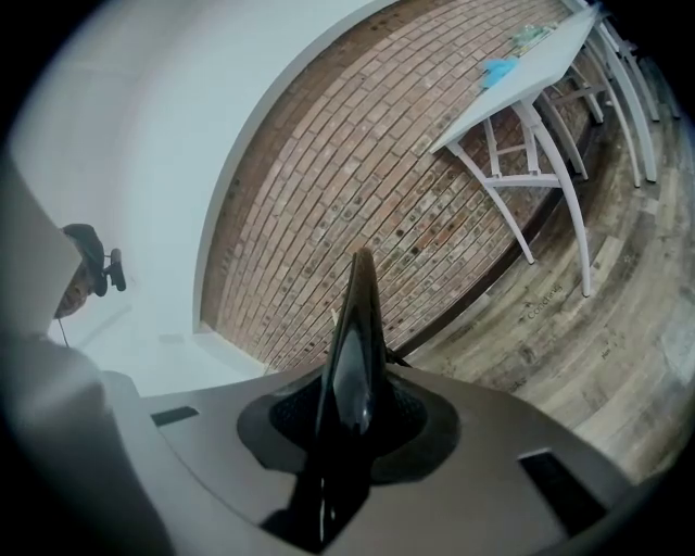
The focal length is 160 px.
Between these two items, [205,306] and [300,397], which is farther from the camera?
[205,306]

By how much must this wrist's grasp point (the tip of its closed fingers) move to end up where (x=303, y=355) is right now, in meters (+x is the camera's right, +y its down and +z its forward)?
(-0.348, 0.497, 1.004)

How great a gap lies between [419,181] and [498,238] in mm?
498

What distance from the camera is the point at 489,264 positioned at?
70.6 centimetres

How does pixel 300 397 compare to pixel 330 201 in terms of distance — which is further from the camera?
pixel 330 201

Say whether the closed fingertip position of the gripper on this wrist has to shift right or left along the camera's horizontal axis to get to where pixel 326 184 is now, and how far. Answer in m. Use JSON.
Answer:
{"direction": "left", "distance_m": 0.103}

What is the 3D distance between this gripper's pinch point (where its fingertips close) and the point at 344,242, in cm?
67.0

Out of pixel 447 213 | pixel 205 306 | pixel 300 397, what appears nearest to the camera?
pixel 300 397

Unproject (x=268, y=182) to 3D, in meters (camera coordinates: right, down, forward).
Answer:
(-0.384, -0.450, 0.642)

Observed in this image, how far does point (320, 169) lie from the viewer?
609 mm

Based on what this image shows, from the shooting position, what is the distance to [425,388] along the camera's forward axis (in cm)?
6.9

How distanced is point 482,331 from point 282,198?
3.718 ft

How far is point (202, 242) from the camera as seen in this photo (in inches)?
26.16

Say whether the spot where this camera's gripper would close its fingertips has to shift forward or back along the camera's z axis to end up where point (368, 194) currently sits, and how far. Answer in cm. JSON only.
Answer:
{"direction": "forward", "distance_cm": 53.2}

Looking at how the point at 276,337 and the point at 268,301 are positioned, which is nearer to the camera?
the point at 268,301

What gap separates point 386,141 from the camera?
537 millimetres

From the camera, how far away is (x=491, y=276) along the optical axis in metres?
0.72

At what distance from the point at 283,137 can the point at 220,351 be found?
5.024 feet

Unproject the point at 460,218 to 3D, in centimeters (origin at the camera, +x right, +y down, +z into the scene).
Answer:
(49.1, -27.9, 63.5)

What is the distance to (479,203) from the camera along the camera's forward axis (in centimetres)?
59.3

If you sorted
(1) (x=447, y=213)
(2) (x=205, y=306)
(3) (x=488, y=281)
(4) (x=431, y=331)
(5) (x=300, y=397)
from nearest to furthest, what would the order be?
(5) (x=300, y=397) < (1) (x=447, y=213) < (3) (x=488, y=281) < (4) (x=431, y=331) < (2) (x=205, y=306)

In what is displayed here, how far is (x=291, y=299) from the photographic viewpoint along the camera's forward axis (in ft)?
2.95

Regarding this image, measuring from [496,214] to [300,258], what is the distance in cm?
99.0

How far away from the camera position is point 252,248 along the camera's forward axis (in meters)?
0.79

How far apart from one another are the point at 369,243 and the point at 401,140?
46.2 centimetres

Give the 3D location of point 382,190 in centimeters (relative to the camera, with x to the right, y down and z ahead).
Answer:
(12.8, -37.5, 62.6)

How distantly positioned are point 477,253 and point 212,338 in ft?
6.37
